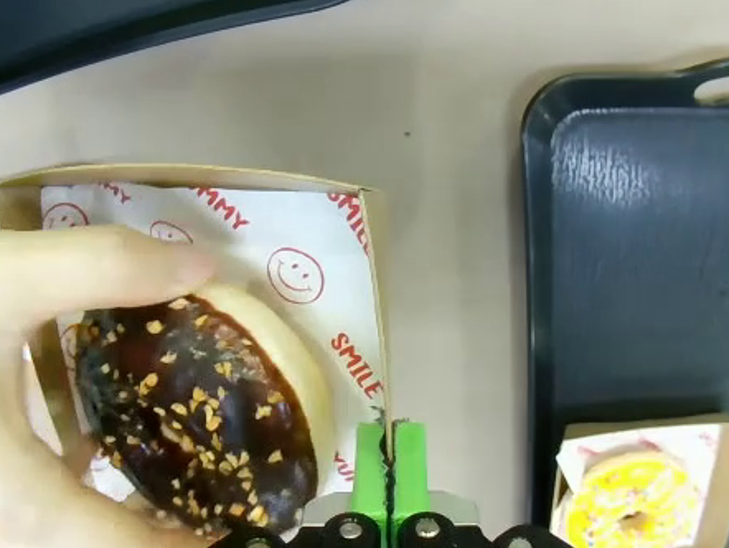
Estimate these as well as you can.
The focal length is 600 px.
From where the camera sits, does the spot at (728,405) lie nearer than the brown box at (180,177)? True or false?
false
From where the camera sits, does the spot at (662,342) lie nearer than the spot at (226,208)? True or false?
false
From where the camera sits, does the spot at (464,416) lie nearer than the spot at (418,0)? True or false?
false
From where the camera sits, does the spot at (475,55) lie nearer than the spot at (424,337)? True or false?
true
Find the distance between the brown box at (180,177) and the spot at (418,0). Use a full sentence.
Measured in 3D, the distance from the brown box at (180,177) to the spot at (418,0) is 20.5 centimetres.
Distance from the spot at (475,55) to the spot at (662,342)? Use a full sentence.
The spot at (662,342) and the spot at (475,55) sit about 20.6 centimetres from each other.
